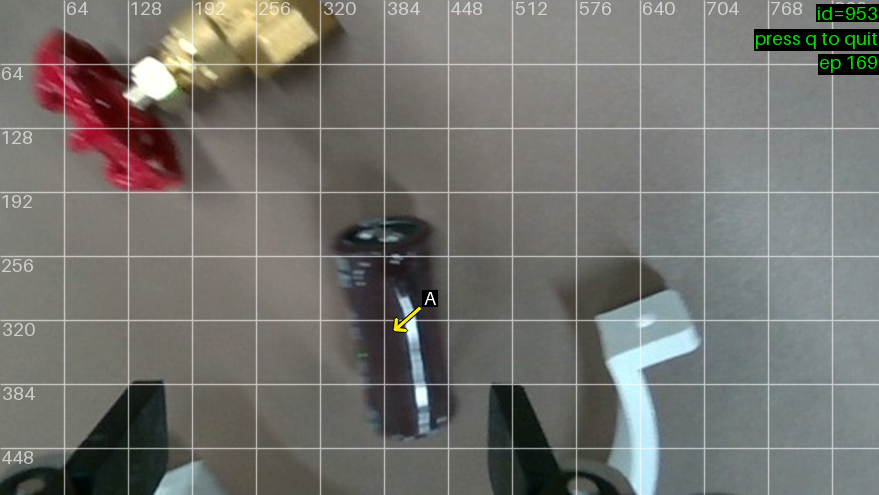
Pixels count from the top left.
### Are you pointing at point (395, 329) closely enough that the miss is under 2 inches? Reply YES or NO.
YES

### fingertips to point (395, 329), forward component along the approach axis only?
1.3 inches

